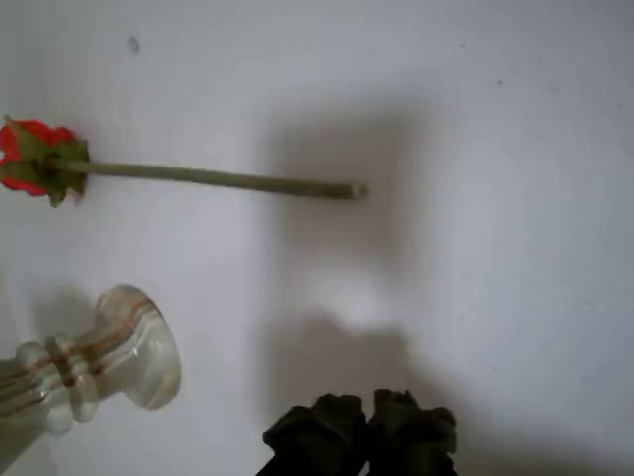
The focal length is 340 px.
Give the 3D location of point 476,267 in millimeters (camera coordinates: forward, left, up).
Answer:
(86, -47, -2)

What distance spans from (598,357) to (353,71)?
0.301 feet

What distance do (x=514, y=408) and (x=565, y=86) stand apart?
76mm

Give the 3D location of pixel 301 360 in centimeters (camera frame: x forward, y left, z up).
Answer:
(12.6, -0.5, -3.7)

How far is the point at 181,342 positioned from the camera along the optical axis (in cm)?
16.6

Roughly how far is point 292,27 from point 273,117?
0.025 metres

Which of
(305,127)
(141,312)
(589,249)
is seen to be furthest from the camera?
(141,312)

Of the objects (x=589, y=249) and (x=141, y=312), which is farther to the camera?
(x=141, y=312)

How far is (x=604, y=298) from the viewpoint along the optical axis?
7.5cm

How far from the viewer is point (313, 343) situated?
121 mm

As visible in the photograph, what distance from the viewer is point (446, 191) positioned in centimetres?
8.7

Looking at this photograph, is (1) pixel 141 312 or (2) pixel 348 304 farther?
(1) pixel 141 312

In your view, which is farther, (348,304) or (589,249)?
(348,304)

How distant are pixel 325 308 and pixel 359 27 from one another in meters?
0.082

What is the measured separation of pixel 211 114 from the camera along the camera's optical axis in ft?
0.407

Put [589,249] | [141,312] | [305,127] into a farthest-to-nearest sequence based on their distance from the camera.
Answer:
[141,312], [305,127], [589,249]

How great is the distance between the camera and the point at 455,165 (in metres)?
0.084

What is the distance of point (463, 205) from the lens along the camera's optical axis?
0.279ft

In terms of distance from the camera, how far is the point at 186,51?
127mm

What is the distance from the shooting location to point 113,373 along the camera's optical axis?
0.148m

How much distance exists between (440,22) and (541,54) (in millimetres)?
24

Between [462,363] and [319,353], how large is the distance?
4.5 cm

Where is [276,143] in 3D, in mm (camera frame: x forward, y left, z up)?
(111, 4, 38)
